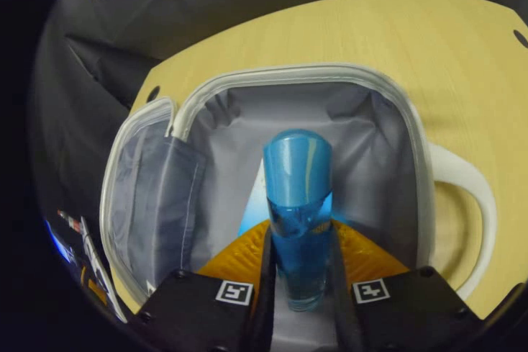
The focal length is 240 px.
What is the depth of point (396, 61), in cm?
29.3
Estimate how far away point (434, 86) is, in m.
0.26
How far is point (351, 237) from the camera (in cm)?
11.9
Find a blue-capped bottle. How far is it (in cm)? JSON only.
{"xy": [295, 238], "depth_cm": 11.5}
